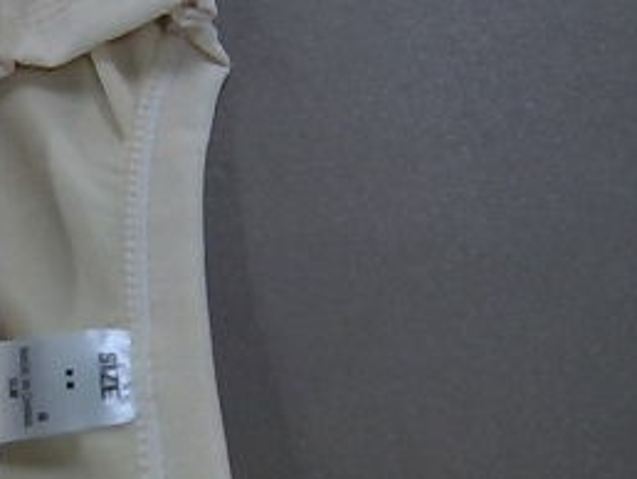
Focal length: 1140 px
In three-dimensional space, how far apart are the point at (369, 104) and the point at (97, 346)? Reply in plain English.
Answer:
Going straight from the point at (369, 104) to the point at (97, 346) covers 80 mm.
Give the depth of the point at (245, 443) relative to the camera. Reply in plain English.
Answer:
Seen from the camera, the point at (245, 443) lies at a depth of 213 mm.
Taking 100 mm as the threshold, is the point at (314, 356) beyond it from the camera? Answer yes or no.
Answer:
yes
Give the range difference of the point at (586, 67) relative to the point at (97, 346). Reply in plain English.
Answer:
The difference in camera distance, the point at (586, 67) minus the point at (97, 346), is 42 mm.
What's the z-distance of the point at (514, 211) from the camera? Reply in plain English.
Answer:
From the viewpoint of this photo, the point at (514, 211) is 238 mm away.
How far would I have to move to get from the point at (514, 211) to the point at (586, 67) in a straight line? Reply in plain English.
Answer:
The distance of the point at (514, 211) from the point at (586, 67) is about 39 mm.
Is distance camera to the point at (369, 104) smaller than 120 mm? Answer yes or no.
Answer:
no
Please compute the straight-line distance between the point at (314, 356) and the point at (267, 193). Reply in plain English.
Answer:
Straight-line distance, the point at (314, 356) to the point at (267, 193): 37 mm.
